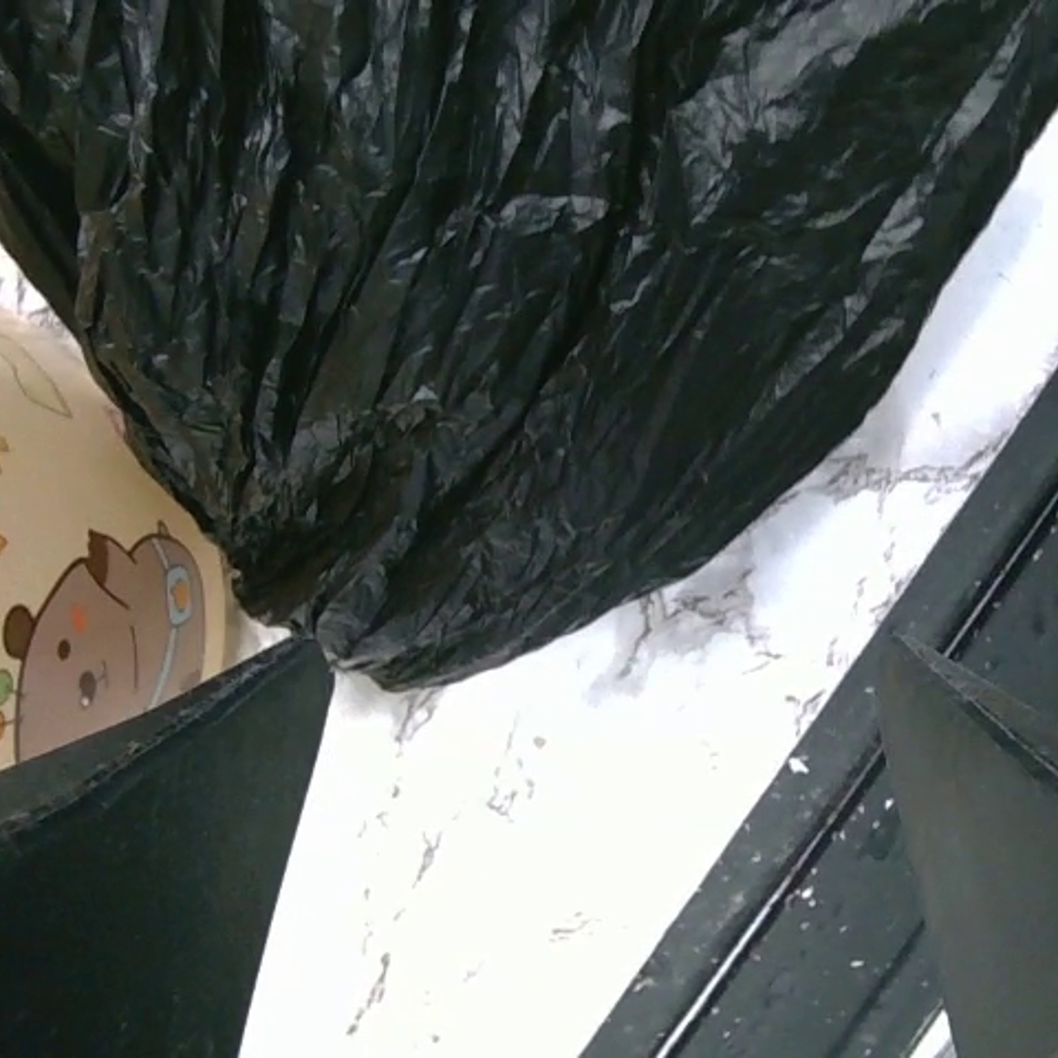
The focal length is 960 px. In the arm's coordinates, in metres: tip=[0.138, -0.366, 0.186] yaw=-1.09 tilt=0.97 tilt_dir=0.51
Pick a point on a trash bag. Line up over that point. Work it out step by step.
Trash bag: at (490, 265)
Going straight down, the gripper lands at: (638, 646)
Offset right in the picture ~ -0.023 m
Offset up in the picture ~ 0.074 m
Picture right, in the arm's axes = (cos(yaw), sin(yaw)) = (cos(-1.09), sin(-1.09)) = (0.462, -0.887)
Picture up, in the arm's axes = (-sin(yaw), cos(yaw)) = (0.887, 0.462)
Move = offset right * picture right + offset up * picture up = -0.023 * (0.462, -0.887) + 0.074 * (0.887, 0.462) = (0.055, 0.055) m
Goal = tip + move = (0.138, -0.366) + (0.055, 0.055) = (0.193, -0.311) m
Distance to move = sqrt(0.055**2 + 0.055**2) = 0.078 m
Lined up before the move (within 0.02 m)? 0.078 >= 0.02, so no
